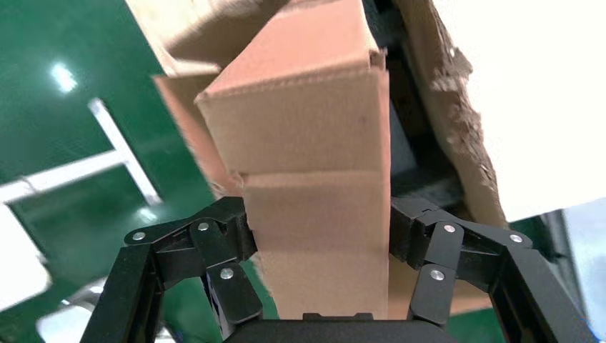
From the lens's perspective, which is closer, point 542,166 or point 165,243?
point 165,243

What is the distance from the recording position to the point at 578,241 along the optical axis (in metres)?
0.552

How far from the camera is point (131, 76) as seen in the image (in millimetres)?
586

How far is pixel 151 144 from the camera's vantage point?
641 mm

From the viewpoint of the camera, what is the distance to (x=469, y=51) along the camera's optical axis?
46.2cm

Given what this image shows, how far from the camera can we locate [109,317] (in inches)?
3.09

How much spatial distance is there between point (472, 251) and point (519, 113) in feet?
1.544

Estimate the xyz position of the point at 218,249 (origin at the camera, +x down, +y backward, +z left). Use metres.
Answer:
(0.025, -0.105, 0.029)

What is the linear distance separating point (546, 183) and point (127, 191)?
82.4cm

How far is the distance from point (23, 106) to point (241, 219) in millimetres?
805

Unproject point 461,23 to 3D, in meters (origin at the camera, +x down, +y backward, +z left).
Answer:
(-0.224, -0.454, -0.232)

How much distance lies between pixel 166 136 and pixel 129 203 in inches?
8.52

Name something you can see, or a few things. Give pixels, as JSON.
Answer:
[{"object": "small box", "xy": [308, 121]}]

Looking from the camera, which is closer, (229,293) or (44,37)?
(229,293)

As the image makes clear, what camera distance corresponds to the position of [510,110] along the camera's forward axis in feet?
1.568

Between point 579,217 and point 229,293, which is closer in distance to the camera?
point 229,293

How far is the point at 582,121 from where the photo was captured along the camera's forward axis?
0.462 meters

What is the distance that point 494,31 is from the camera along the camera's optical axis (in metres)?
0.448
